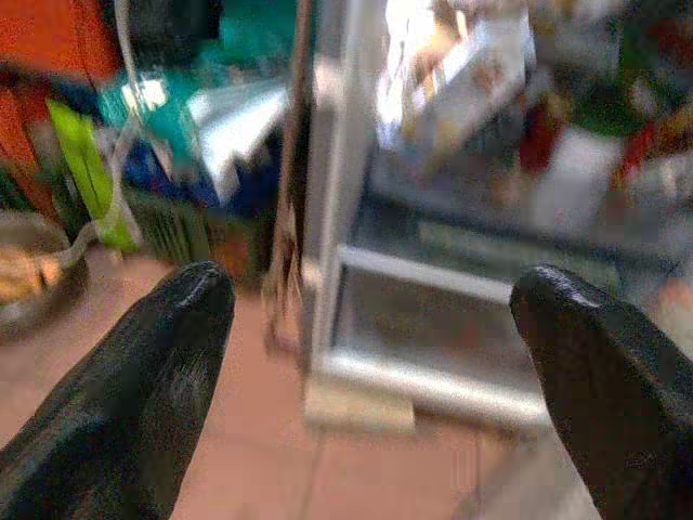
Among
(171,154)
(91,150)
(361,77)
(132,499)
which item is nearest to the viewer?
(132,499)

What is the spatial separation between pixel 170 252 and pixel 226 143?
0.388 meters

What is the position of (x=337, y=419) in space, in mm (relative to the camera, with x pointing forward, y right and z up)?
(774, -12, -294)

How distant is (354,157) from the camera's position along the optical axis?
48.7 centimetres

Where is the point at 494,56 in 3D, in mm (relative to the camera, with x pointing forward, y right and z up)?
(484, 167, 218)

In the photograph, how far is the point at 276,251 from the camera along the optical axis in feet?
2.676

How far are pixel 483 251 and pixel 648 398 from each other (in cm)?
58.0

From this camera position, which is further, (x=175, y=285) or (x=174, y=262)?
(x=174, y=262)

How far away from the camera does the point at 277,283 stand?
34.92 inches

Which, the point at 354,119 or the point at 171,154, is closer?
the point at 354,119

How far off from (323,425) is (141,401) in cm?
78.7

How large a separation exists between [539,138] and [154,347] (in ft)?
1.824

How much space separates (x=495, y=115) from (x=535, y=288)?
0.482 metres

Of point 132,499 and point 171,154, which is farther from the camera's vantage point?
point 171,154

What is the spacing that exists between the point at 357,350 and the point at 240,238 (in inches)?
11.65

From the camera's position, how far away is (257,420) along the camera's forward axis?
814 mm

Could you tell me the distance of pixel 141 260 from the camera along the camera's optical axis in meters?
1.028

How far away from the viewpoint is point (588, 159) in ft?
1.757

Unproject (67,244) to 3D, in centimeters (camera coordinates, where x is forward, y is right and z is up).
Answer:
(92.7, -58.5, 1.9)

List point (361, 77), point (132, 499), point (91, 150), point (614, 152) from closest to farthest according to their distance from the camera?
point (132, 499), point (361, 77), point (614, 152), point (91, 150)

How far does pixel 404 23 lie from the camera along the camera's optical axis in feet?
1.629

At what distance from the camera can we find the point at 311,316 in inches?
25.86

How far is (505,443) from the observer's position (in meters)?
0.811
